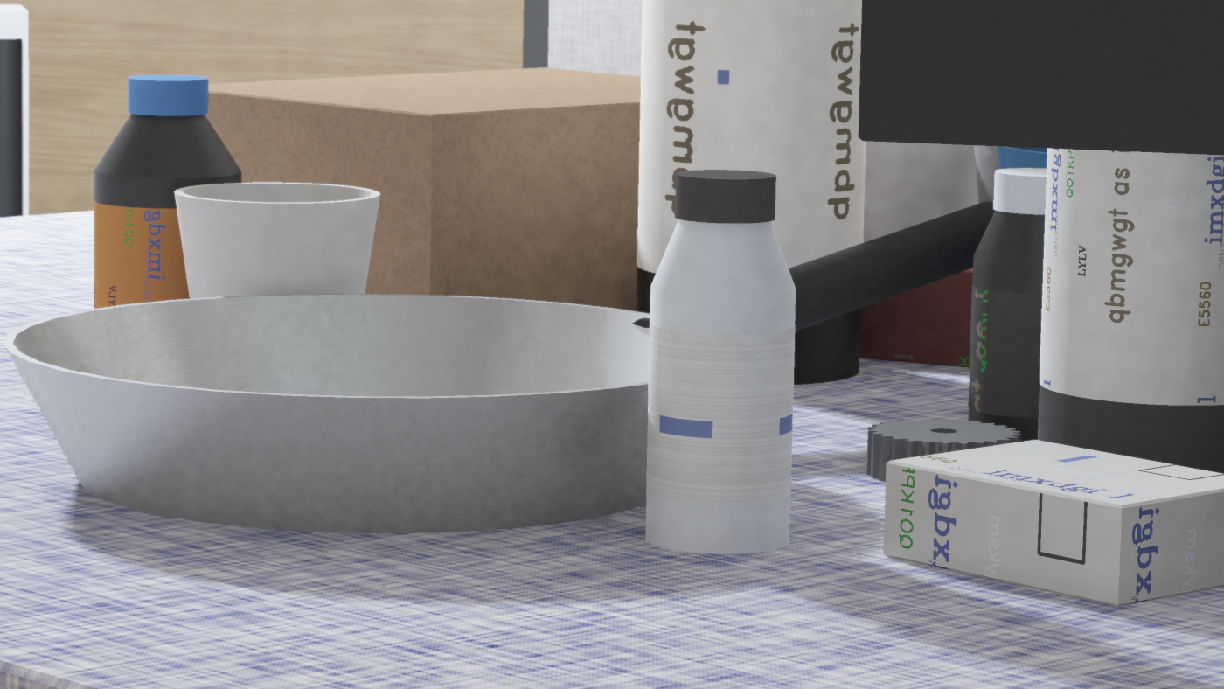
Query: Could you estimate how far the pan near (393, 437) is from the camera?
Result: 1135mm
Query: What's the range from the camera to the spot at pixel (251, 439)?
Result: 1140mm
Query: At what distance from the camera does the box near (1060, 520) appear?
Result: 1082mm
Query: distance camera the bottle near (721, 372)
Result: 1127mm
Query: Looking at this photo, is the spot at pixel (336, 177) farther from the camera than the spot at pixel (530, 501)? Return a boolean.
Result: true
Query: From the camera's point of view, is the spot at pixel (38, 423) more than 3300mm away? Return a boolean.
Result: false
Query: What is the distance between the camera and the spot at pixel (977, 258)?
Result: 1312mm
